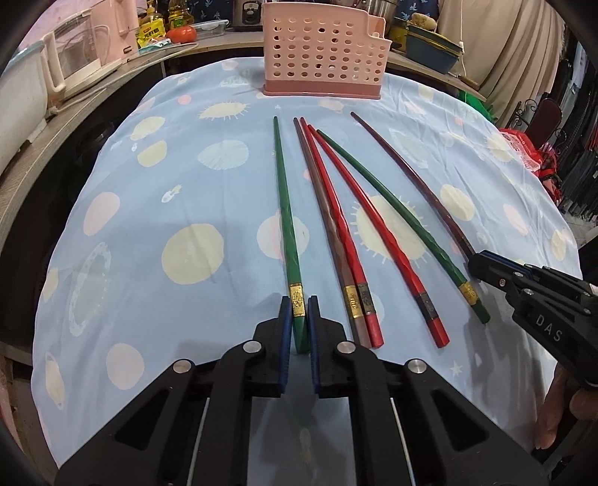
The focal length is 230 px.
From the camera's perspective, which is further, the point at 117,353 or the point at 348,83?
the point at 348,83

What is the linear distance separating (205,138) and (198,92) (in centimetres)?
15.3

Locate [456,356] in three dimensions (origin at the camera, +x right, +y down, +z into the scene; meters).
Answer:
(0.105, 0.076, 0.113)

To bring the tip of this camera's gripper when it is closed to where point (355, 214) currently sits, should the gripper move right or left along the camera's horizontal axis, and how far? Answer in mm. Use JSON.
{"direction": "right", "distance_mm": 42}

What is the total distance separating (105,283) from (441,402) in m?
0.20

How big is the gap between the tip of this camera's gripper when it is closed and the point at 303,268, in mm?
22

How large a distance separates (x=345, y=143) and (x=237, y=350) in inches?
8.33

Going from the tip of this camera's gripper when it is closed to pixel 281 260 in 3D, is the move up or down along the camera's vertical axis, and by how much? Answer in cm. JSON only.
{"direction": "up", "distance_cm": 2.4}

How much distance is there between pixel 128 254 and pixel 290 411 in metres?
0.15

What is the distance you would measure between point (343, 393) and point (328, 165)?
0.586 ft

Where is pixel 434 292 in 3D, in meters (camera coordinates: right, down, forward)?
(0.094, 0.035, 0.138)

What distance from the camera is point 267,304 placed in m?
0.13

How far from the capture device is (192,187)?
6.71 inches

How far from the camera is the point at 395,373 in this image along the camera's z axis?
6.6 centimetres

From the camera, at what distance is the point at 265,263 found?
14.3cm

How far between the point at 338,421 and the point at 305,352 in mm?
44

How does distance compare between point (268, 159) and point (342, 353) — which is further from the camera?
point (268, 159)

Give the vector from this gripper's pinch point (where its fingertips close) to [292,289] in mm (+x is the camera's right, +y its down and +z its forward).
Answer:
(-4, -7, 2)

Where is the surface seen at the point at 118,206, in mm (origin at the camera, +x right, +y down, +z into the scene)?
(-159, -32, 154)

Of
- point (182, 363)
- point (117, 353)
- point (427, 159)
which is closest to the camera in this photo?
point (182, 363)

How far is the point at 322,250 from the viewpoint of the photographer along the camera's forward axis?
0.493 ft

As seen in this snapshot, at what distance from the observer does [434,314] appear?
125mm

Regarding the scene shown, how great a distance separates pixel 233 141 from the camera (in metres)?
0.21

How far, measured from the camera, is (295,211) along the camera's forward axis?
16.6 cm

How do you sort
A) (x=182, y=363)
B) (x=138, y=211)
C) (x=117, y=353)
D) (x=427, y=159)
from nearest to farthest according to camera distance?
(x=182, y=363) < (x=117, y=353) < (x=138, y=211) < (x=427, y=159)

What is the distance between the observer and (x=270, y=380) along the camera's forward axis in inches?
2.52

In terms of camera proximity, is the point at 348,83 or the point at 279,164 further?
the point at 348,83
